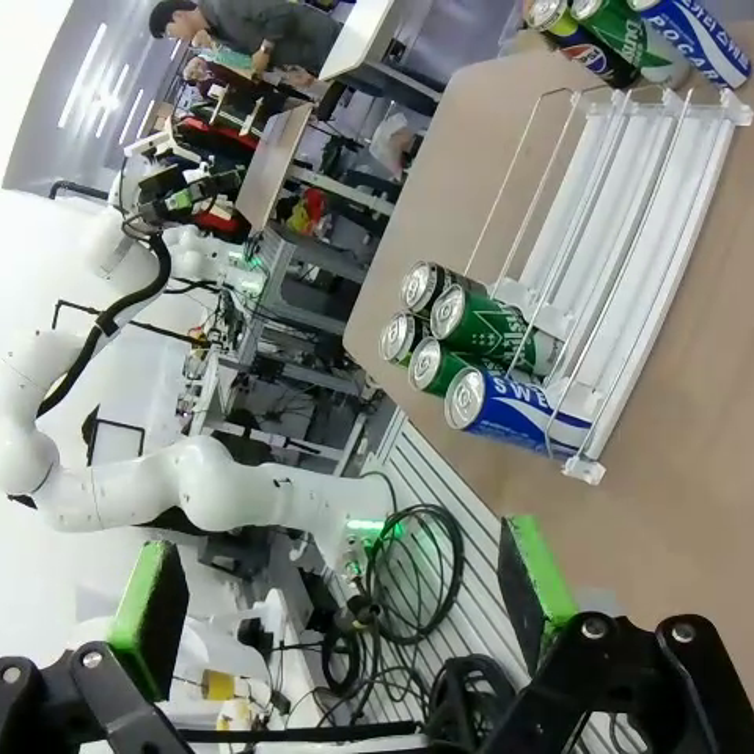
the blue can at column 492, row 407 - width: 2.0 inches
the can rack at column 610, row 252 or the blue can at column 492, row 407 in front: The blue can
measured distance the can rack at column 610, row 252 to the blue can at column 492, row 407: 8.9 inches
